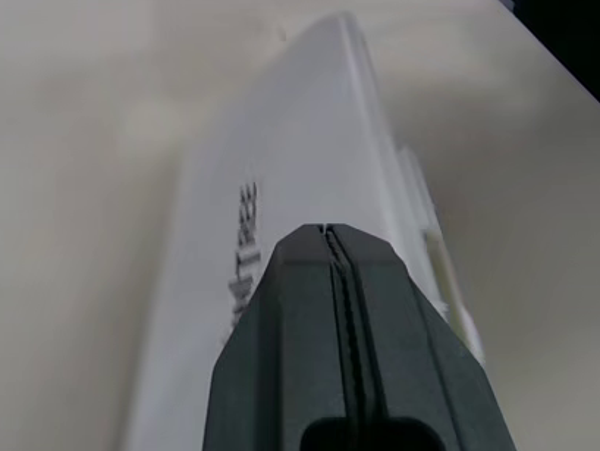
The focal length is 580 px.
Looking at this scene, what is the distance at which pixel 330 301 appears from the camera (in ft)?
0.225

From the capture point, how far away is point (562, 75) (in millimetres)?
320

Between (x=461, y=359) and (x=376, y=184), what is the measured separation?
0.224 ft

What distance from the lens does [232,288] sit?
0.473 feet

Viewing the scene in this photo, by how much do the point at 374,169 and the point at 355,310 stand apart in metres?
0.070

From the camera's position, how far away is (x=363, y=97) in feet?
0.504

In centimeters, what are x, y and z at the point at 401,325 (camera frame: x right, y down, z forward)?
(1.2, 1.1, 6.7)

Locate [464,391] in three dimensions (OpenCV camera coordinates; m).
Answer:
(0.018, 0.018, 0.063)

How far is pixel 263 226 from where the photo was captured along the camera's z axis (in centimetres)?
14.8

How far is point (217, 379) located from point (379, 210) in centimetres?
6.8

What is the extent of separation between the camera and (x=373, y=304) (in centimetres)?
6.8

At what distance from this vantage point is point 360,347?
6.5 centimetres

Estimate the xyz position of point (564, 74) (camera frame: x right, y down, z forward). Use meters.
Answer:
(0.147, -0.084, 0.321)

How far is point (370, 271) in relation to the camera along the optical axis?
73 millimetres

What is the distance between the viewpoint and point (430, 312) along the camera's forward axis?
0.071 meters
